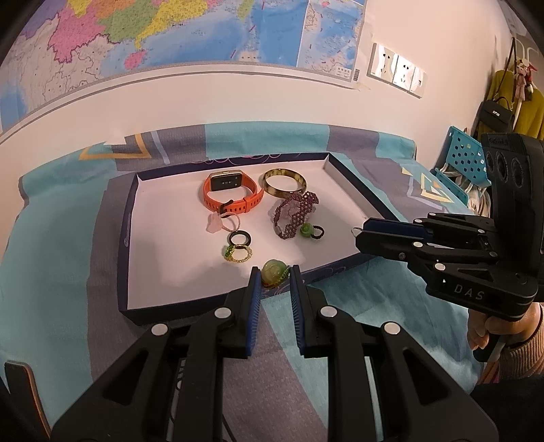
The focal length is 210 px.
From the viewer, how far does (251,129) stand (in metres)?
0.347

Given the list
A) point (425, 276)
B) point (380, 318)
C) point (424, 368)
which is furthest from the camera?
point (380, 318)

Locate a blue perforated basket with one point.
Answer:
[465,152]

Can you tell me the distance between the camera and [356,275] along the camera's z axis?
0.199 meters

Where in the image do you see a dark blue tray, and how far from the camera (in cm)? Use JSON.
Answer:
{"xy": [123, 244], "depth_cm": 15.1}

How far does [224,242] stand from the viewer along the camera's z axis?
205 mm

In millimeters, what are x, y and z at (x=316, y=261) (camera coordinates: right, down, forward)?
(43, 43, 205)

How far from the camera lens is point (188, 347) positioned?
64 millimetres

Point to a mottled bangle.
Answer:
(284, 182)

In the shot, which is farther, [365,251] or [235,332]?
[365,251]

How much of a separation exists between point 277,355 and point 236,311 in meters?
0.085

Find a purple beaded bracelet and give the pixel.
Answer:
(294,214)

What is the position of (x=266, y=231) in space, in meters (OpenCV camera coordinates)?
(-0.008, 0.012, 0.224)

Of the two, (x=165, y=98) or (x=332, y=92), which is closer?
(x=165, y=98)

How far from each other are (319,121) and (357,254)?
1.064 ft

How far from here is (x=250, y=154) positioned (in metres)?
0.368

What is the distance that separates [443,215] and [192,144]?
362mm

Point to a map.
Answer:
(170, 31)

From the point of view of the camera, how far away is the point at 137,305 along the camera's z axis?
0.134m

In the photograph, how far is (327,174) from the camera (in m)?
0.333

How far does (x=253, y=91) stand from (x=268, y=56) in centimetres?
7.0

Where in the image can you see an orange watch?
(232,194)

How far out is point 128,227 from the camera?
0.562ft
